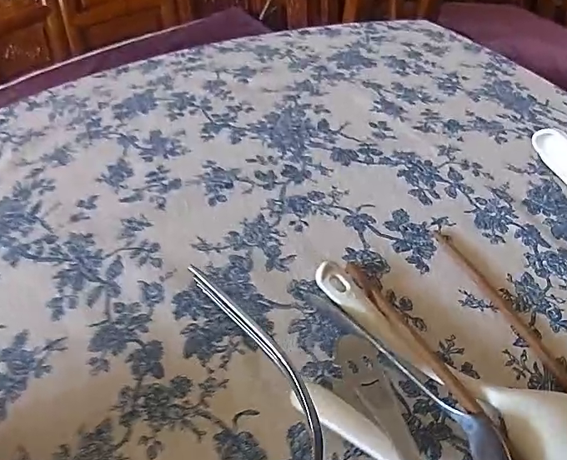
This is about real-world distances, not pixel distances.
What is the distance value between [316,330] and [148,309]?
89 mm

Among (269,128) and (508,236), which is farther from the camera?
(269,128)

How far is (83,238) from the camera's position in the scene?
0.312 metres

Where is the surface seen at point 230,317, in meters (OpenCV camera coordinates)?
(-0.026, 0.043, 0.251)

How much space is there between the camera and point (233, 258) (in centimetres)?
28.7

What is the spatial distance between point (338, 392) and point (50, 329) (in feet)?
0.520

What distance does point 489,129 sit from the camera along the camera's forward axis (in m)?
0.407

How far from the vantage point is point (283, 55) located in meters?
0.571

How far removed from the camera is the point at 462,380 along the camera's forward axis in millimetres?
204

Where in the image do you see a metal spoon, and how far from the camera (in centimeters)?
(490, 457), 16.4 centimeters

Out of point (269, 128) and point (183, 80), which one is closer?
point (269, 128)

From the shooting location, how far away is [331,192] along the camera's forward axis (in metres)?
0.334

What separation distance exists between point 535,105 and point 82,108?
1.480 feet

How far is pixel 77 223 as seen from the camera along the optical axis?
32.8cm

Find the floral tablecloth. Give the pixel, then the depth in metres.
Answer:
(65, 273), 0.292 metres

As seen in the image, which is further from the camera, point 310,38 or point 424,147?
point 310,38

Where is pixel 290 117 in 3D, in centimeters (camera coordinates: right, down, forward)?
(0.5, -9.6, 42.8)

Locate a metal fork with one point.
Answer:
(265, 340)

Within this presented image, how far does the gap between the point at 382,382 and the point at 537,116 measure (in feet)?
1.150

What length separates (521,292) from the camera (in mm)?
255
